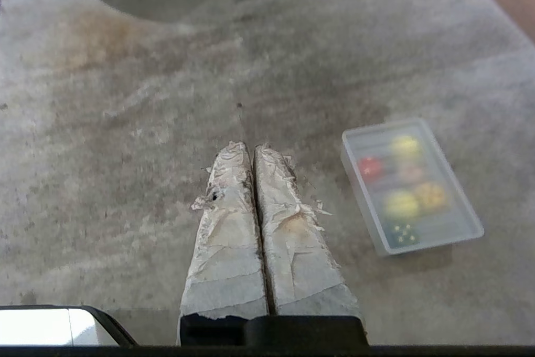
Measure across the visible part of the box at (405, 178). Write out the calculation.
Actual span ~ 27.3 cm
Opposite edges: (384, 123), (433, 247)
Span in the image = sqrt((433 - 384)**2 + (247 - 123)**2) = 133 px
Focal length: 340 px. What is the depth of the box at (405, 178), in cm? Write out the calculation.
Depth = focal length * actual span / span in the image = 340 * 27.3 / 133 = 69.8 cm
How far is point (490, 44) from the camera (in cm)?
89.6
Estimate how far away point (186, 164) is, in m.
0.81
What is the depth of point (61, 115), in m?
0.92
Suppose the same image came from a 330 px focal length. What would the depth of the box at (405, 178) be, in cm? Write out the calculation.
Depth = focal length * actual span / span in the image = 330 * 27.3 / 133 = 67.7 cm
